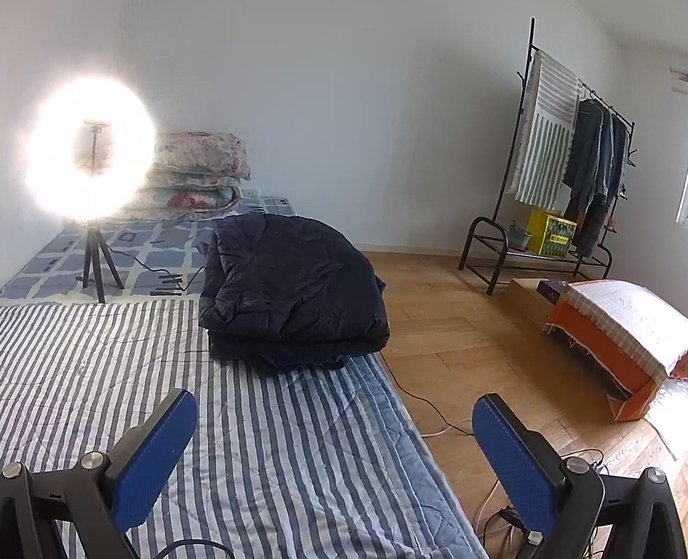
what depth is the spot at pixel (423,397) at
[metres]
1.036
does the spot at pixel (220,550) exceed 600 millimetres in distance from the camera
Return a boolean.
false
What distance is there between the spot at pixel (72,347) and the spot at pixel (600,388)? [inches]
75.1
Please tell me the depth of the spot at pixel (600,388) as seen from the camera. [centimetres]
114.9
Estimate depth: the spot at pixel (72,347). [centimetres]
48.4
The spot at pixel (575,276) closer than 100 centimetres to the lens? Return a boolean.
false
